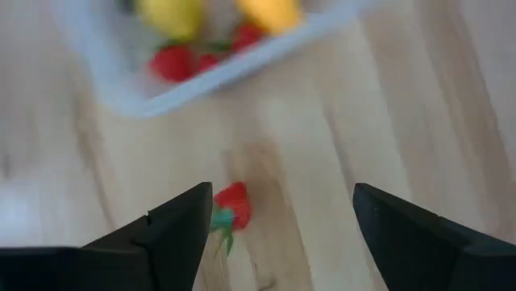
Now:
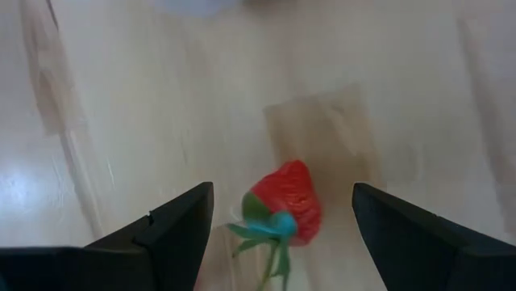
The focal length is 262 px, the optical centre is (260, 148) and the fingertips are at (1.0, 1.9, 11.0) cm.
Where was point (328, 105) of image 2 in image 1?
[256, 148]
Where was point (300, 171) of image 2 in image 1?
[240, 187]
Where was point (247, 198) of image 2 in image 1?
[214, 202]
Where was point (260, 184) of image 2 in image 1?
[216, 195]
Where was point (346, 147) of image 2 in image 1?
[268, 173]
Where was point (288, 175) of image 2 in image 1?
[233, 189]
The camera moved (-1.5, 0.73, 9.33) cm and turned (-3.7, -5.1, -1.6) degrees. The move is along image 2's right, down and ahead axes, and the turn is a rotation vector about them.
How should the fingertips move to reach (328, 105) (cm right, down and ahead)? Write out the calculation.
Match in image 1: (256, 148)
Lens distortion: small
With the camera's turn undone = (256, 148) rotated by (3.7, 5.1, 1.6) degrees = (280, 131)
Parallax in x = 280 - 328 = -48 px
Pixels from centre = 280 - 260 = 20 px
Depth = (focal length * move right - pixels from centre * move ahead) / parallax = (262 * (-1.5) - 20 * 9.33) / (-48) = (-393 - 186.6) / (-48) = -579.6 / (-48) = 12.1 cm
Right of the camera = (x - centre x) * depth / focal length = (328 - 260) * 12.1 / 262 = 3.1 cm
Down from the camera = (y - centre y) * depth / focal length = (105 - 148) * 12.1 / 262 = -2.0 cm
From the fingertips = (right, down, depth) - fingertips = (3.1, -2.0, 12.1) - (1.0, 1.9, 11.0) = (2.1, -3.9, 1.1) cm
Between the fingers? no
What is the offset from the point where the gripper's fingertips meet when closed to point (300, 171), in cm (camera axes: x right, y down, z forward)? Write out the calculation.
Match in image 1: (240, 187)
Lens distortion: small
With the camera's turn undone = (240, 187) rotated by (3.7, 5.1, 1.6) degrees = (263, 170)
Parallax in x = 263 - 300 = -37 px
Pixels from centre = 263 - 260 = 3 px
Depth = (focal length * move right - pixels from centre * move ahead) / parallax = (262 * (-1.5) - 3 * 9.33) / (-37) = (-393 - 27.99) / (-37) = -420.99 / (-37) = 11.4 cm
Right of the camera = (x - centre x) * depth / focal length = (300 - 260) * 11.4 / 262 = 1.7 cm
Down from the camera = (y - centre y) * depth / focal length = (171 - 148) * 11.4 / 262 = 1.0 cm
From the fingertips = (right, down, depth) - fingertips = (1.7, 1.0, 11.4) - (1.0, 1.9, 11.0) = (0.7, -0.9, 0.4) cm
Between the fingers? maybe
